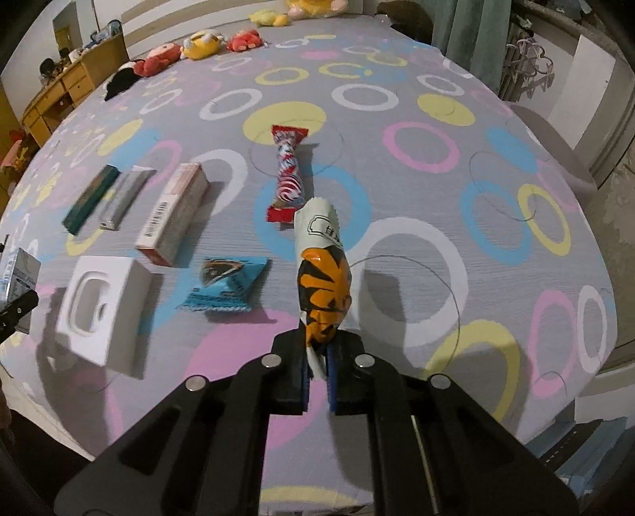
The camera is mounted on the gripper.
Point (x=527, y=277) has a depth from the camera of 17.2 cm.
The z-distance from the camera to point (x=275, y=248) is 19.4 cm.
The estimated depth of point (x=439, y=358) from the camera is 14.7 cm.
Looking through the camera, point (x=174, y=93) is about 39.0 cm away.
A straight line from point (x=439, y=358) to point (x=284, y=436) would be 11.8 cm long.
The estimated distance from point (x=275, y=248) to point (x=174, y=93) is 50.0 cm.
The camera is separated from point (x=306, y=210) by 10.7 cm.
From the lens, point (x=174, y=271) is about 18.5 cm away.
